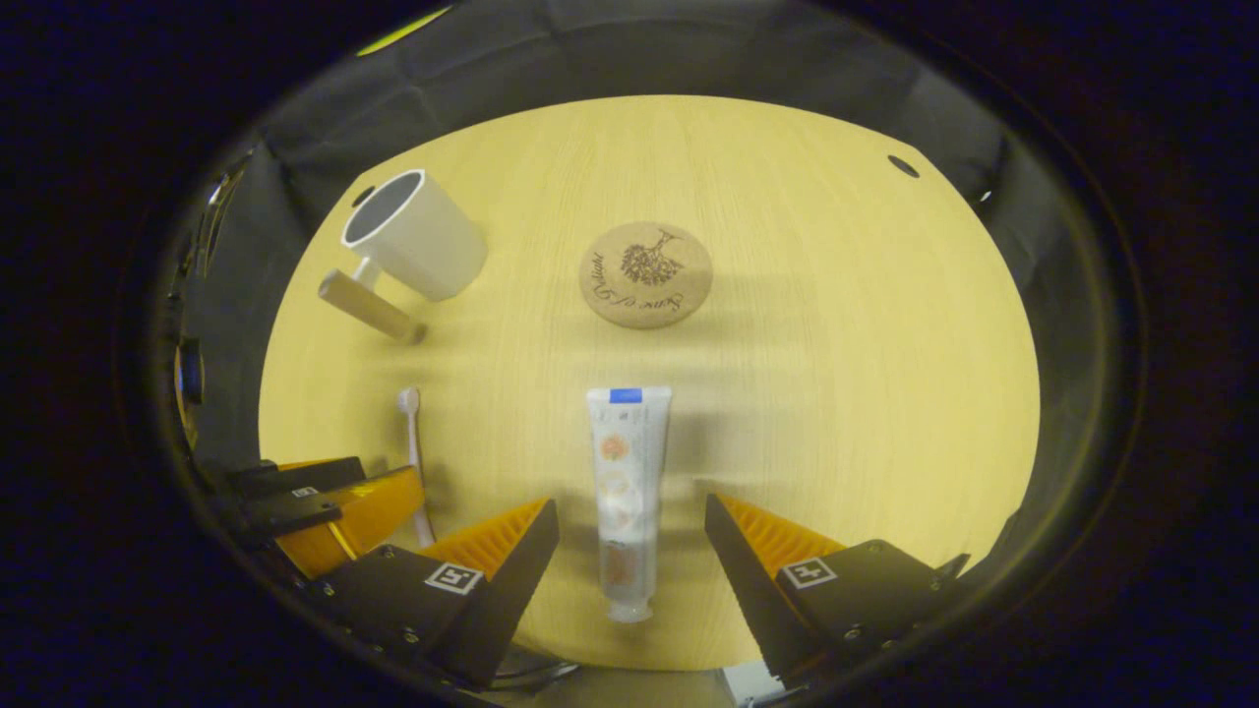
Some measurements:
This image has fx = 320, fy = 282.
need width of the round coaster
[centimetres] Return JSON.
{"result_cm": 9.3}
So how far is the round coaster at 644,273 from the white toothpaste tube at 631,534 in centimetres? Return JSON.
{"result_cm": 18.4}
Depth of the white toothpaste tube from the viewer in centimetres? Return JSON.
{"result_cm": 14.2}
